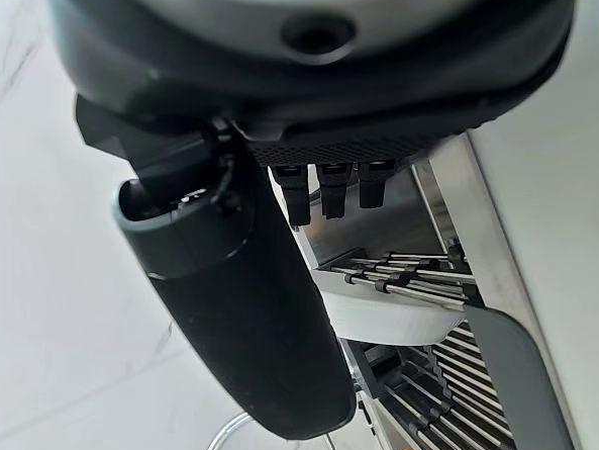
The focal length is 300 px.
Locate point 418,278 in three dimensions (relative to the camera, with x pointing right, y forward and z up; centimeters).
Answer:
(9.3, 24.0, -4.2)

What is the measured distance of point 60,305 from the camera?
50.8 centimetres

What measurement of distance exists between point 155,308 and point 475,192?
0.55 metres

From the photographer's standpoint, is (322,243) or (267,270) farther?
(322,243)

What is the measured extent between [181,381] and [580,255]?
0.60 meters

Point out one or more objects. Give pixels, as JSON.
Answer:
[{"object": "dish", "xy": [378, 315]}]

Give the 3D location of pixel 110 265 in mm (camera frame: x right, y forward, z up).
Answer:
(-331, 530, -71)

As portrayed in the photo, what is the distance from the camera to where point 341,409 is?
8.5 cm

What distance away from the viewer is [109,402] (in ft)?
1.68

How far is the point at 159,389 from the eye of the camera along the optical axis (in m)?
0.53

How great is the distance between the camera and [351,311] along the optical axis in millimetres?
191

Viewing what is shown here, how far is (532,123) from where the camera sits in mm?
90

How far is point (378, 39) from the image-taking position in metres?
0.05

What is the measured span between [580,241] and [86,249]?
0.63 meters

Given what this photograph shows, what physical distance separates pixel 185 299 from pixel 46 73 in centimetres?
67.9

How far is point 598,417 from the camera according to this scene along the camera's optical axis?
10.6cm

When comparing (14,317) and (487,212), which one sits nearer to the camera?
(487,212)

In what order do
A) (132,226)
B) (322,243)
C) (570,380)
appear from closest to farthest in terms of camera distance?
(132,226)
(570,380)
(322,243)
